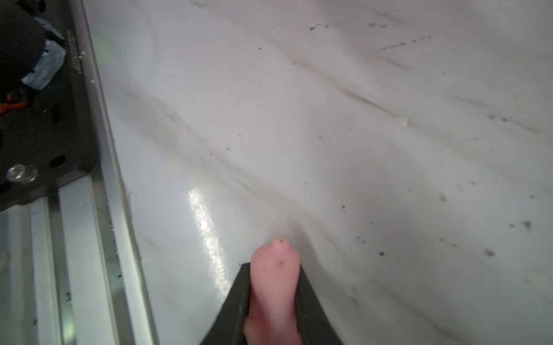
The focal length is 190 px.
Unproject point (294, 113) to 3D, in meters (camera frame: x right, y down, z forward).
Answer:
(0.016, -0.031, 0.127)

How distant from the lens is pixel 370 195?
109 mm

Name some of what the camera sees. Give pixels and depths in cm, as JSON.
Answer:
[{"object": "pink pig", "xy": [275, 287], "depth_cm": 7.6}]

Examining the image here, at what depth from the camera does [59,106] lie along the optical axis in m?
0.133

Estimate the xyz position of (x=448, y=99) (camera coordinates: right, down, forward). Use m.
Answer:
(0.113, -0.037, 0.121)

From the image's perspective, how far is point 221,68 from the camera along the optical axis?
142 millimetres

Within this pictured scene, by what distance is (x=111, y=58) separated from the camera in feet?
0.503

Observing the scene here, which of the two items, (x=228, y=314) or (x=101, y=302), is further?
(x=101, y=302)

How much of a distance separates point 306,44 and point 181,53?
9.6 centimetres

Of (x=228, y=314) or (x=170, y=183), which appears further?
(x=170, y=183)

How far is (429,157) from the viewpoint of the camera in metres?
0.112

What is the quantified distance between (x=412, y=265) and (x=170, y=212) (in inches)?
5.27

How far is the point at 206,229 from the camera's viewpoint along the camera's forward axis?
0.110 meters

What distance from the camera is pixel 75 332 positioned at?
4.03 inches

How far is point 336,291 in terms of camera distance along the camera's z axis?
9.7cm

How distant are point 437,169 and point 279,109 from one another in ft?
0.322

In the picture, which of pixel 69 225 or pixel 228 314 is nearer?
pixel 228 314

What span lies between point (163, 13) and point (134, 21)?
0.026m
